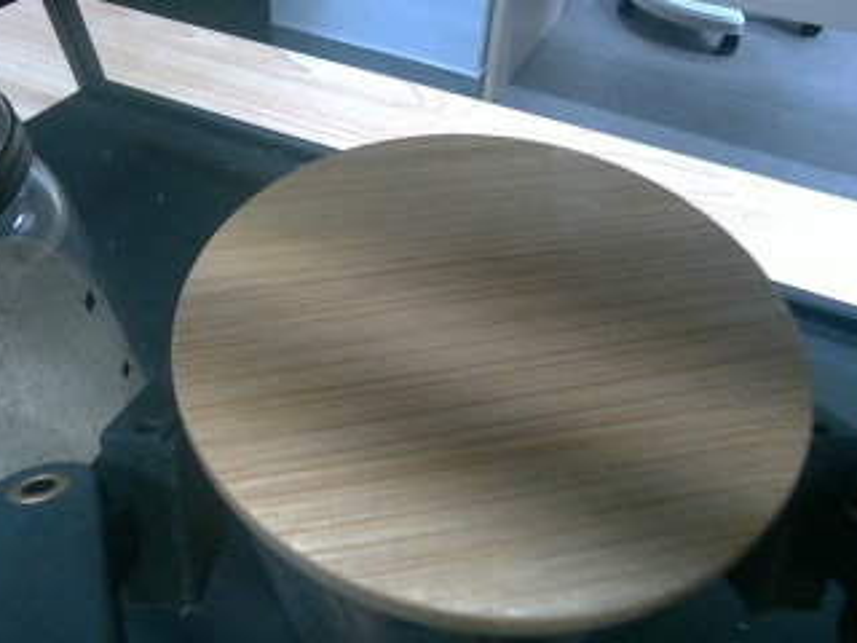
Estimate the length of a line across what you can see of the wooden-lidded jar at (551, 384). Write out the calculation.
Physical span ≈ 7.5 cm
Edges: (175, 384), (810, 384)
Span in the image = 810 − 175 = 635 px
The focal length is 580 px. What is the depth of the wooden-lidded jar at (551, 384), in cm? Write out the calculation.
Distance = focal length × physical span / span in the image = 580 × 7.5 / 635 = 6.9 cm
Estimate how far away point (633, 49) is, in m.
1.681
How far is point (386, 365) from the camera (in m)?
0.070
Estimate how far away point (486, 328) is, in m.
0.073
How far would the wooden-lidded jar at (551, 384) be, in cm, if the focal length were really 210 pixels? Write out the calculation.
Distance = focal length × physical span / span in the image = 210 × 7.5 / 635 = 2.5 cm
